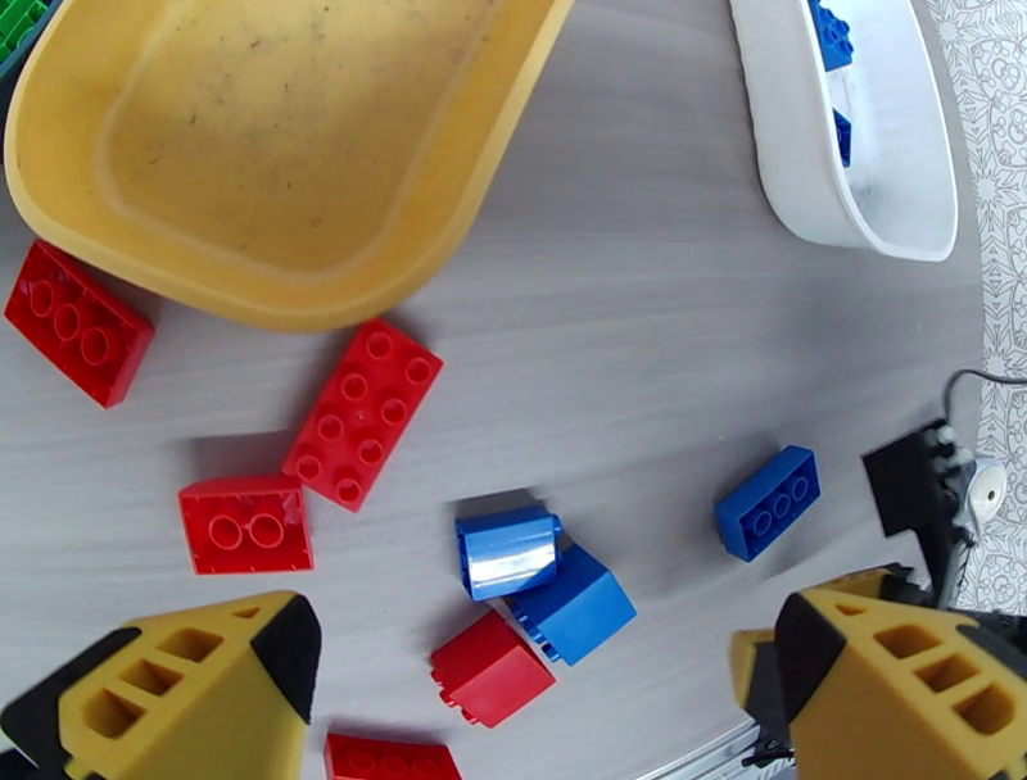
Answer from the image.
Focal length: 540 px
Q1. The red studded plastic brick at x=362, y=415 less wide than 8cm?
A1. Yes

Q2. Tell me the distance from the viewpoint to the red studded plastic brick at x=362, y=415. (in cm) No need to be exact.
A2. 18cm

